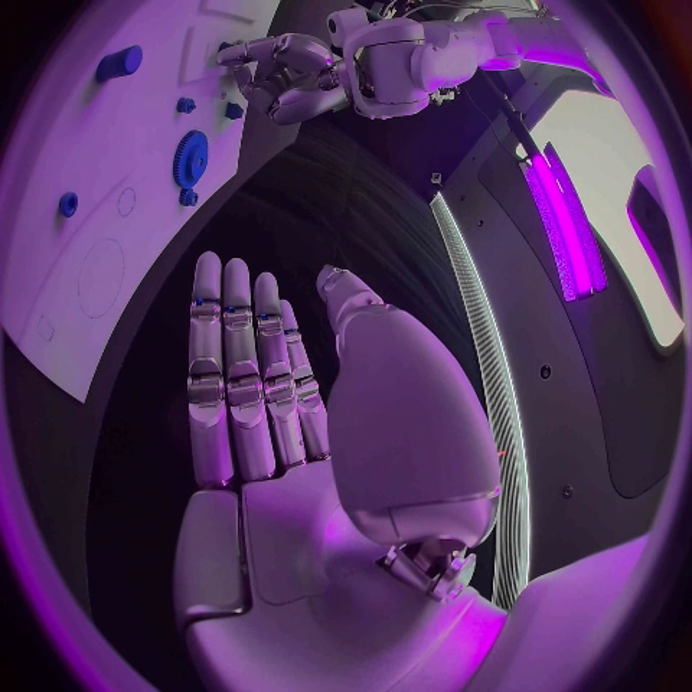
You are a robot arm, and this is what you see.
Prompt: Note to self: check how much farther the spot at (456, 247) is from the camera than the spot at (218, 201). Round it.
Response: 152cm

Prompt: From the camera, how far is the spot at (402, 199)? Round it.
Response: 179cm

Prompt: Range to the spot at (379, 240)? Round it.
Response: 104cm

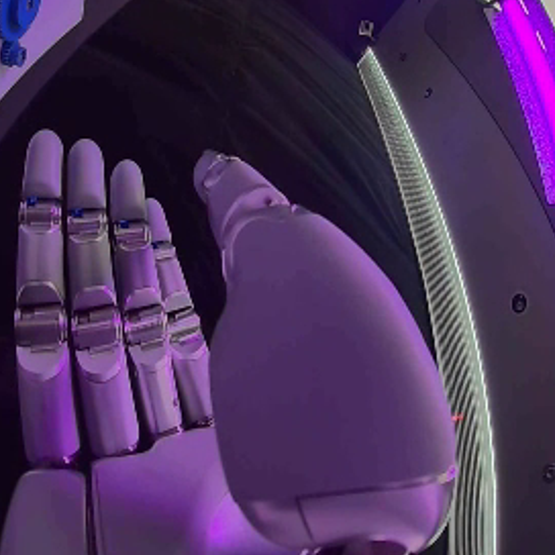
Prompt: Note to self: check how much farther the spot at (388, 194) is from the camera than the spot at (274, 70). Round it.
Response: 36cm

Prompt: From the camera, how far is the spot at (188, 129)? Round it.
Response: 64cm

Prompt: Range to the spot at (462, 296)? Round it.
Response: 125cm

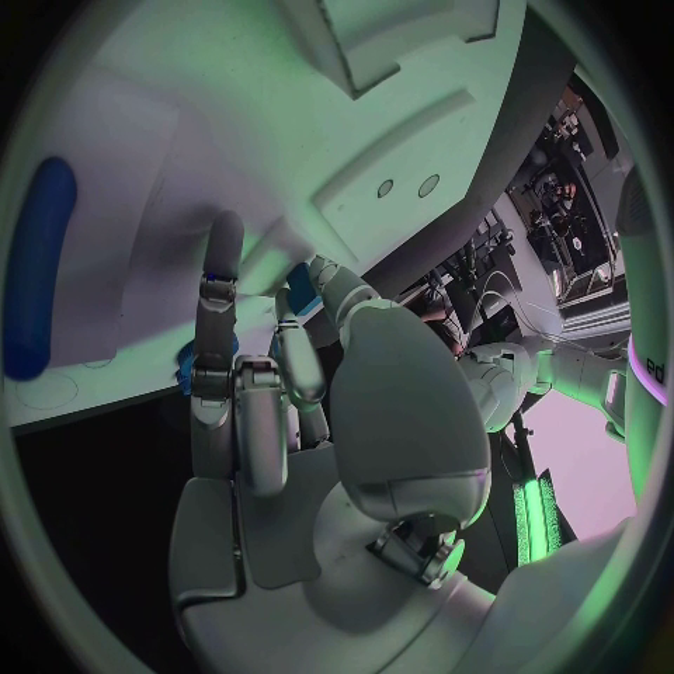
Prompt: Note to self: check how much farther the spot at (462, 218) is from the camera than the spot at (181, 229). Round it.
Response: 21cm

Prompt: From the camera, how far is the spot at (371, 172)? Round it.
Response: 9cm

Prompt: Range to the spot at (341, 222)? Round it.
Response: 12cm

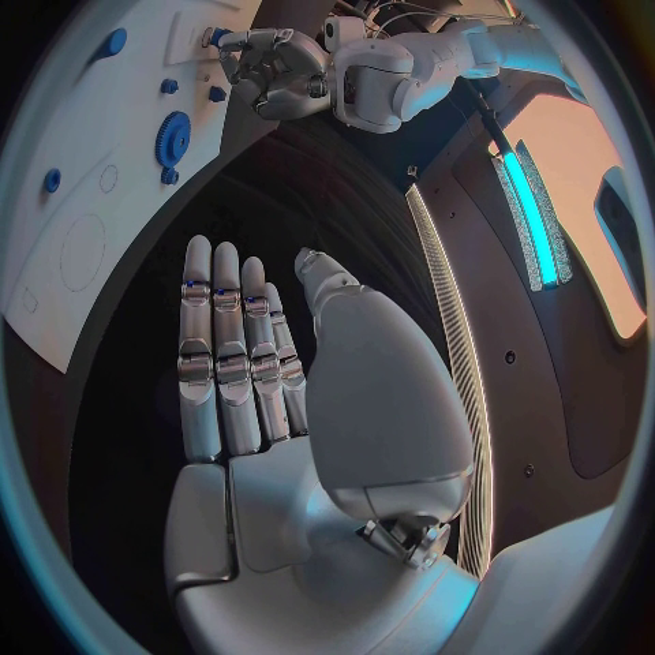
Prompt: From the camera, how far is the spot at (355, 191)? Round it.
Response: 128cm

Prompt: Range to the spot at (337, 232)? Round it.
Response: 87cm

